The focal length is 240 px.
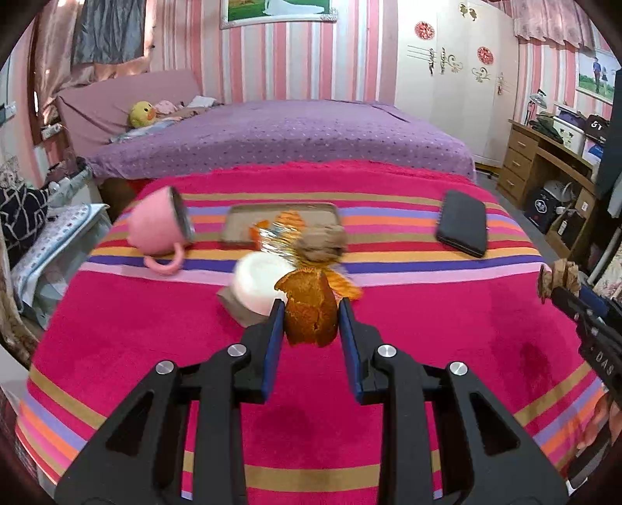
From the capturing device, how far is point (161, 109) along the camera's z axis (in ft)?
4.91

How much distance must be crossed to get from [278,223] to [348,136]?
30.44 inches

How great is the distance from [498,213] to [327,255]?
13.93 inches

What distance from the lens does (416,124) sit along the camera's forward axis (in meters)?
1.14

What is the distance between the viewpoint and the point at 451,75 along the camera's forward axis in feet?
5.28

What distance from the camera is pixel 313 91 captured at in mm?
2364

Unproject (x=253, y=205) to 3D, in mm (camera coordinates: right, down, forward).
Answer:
(-79, -58, 323)

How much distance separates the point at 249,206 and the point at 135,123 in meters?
1.75

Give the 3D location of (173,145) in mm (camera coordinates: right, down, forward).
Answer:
(-633, -472, 904)

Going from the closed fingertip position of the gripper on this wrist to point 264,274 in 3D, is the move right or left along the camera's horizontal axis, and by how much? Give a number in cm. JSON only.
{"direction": "left", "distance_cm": 3.9}

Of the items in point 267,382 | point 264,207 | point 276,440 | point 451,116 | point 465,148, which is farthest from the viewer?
point 451,116

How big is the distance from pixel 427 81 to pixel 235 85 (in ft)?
7.00

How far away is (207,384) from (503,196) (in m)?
2.51

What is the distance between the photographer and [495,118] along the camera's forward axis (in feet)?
5.86

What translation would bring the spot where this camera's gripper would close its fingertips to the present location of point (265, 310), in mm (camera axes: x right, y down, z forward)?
(-35, 15, 54)

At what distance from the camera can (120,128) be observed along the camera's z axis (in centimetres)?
117.6

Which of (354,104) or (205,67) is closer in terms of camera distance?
(354,104)

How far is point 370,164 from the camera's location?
16.43 inches

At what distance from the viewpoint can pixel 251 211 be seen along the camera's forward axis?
0.32 meters

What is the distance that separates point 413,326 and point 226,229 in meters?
0.24

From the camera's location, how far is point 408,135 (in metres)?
0.91

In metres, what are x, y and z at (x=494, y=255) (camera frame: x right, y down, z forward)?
(0.255, 0.012, 0.262)

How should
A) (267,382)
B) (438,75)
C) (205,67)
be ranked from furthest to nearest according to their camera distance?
(205,67), (438,75), (267,382)

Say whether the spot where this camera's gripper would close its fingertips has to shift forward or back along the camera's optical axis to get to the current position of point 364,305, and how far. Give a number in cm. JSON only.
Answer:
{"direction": "forward", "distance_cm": 8.1}

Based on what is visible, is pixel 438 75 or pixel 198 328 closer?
pixel 198 328

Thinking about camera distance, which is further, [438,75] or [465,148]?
[438,75]

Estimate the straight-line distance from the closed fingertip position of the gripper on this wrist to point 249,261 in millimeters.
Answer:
96
